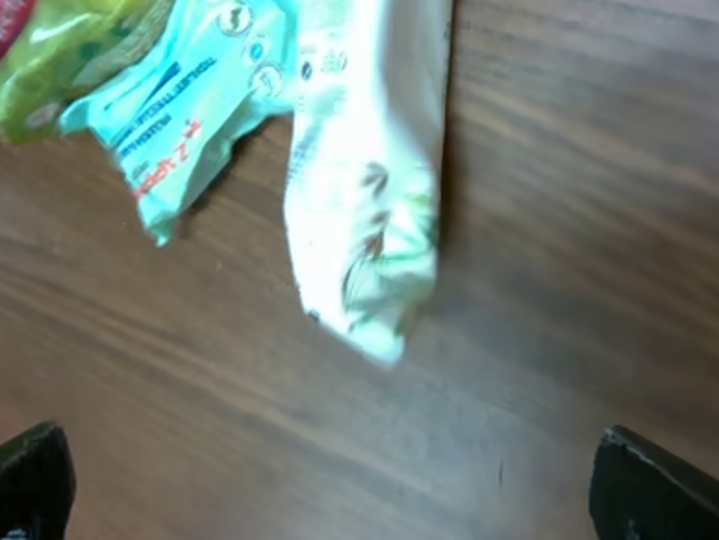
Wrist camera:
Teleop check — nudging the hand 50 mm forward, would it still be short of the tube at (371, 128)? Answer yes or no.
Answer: yes
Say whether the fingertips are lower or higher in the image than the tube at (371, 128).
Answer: lower
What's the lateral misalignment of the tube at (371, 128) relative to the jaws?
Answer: right 13 mm
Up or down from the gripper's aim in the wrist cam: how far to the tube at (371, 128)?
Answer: up 23 mm
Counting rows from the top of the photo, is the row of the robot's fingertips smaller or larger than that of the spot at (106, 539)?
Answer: smaller
